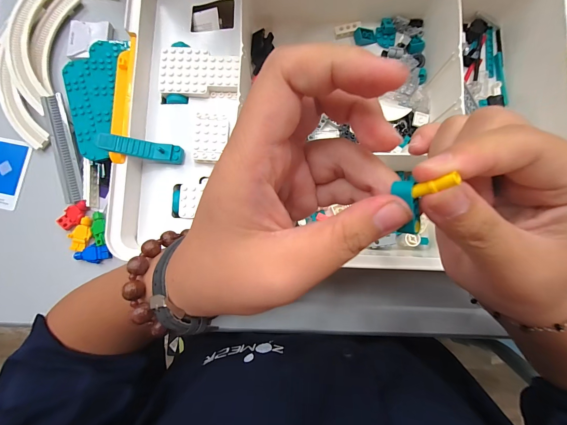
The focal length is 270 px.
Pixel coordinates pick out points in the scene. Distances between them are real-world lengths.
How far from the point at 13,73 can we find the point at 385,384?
52.4 centimetres

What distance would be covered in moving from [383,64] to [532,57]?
32.7 centimetres

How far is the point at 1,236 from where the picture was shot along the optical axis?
0.357m

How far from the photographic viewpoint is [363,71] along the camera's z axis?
80 mm

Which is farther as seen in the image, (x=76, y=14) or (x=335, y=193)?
(x=76, y=14)

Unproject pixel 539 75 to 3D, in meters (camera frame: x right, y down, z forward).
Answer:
(0.259, -0.138, 0.269)

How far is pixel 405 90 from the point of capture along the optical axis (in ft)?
0.979

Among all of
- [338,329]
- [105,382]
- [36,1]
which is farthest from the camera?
[36,1]

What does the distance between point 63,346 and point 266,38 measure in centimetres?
35.9

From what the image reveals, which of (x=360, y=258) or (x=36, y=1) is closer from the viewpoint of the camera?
(x=360, y=258)

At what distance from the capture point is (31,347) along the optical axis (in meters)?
0.203

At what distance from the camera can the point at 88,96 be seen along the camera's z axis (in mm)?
311

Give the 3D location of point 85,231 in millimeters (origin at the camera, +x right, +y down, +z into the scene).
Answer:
(-228, 22, 307)

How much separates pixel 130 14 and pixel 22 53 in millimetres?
194

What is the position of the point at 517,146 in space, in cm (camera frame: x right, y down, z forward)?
(8.0, -2.2, 9.1)

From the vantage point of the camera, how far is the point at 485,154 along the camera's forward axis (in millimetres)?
90

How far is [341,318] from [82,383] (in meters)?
0.235

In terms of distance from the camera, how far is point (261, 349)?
210mm

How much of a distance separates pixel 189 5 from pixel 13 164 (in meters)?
0.285

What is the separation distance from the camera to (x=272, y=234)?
101 mm

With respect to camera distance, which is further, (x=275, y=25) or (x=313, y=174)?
(x=275, y=25)

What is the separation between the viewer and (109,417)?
17.0cm

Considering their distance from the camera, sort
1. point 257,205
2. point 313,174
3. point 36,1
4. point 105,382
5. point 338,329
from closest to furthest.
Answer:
1. point 257,205
2. point 313,174
3. point 105,382
4. point 338,329
5. point 36,1
